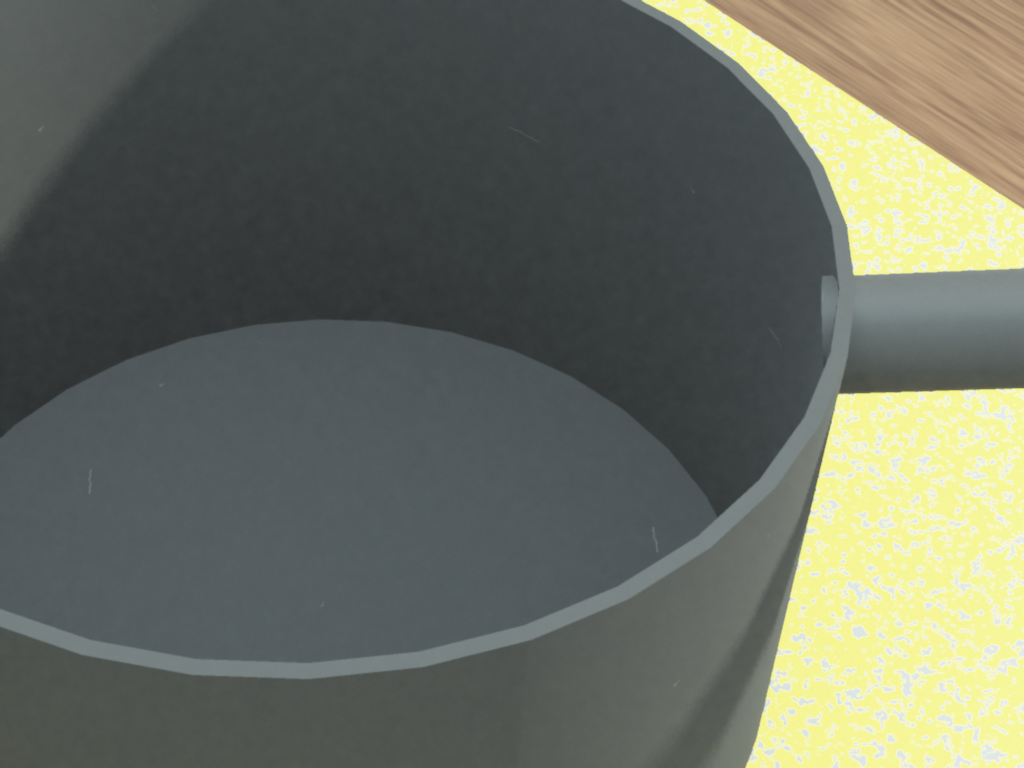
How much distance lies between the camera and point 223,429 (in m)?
0.520

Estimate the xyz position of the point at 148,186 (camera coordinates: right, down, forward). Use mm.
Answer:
(-83, -45, 504)

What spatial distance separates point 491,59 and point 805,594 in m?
0.138

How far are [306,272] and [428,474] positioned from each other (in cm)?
6.2

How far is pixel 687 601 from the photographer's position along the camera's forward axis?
14.18 inches

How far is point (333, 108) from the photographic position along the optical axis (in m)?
0.502

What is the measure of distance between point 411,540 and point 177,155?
0.336 feet

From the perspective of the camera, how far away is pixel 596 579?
1.612 ft

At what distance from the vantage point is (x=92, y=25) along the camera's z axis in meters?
0.469

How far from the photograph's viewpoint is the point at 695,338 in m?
0.490

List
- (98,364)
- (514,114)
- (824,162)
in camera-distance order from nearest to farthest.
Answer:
(514,114) < (98,364) < (824,162)

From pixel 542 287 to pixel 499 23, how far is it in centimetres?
7.2

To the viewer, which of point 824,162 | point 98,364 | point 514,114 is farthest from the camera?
point 824,162

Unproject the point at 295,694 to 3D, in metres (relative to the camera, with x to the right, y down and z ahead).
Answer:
(-0.033, 0.047, 0.336)

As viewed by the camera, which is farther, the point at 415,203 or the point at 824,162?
the point at 824,162

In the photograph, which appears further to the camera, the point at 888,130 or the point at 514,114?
the point at 888,130

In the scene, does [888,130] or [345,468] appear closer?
[345,468]

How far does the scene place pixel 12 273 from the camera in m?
0.493

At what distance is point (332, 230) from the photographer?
52.7 centimetres

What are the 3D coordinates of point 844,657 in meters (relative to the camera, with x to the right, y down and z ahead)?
(0.073, 0.060, 0.484)

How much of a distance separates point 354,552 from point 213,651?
0.133 ft

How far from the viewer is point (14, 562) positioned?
489 millimetres

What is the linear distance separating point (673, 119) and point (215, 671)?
18.2 centimetres
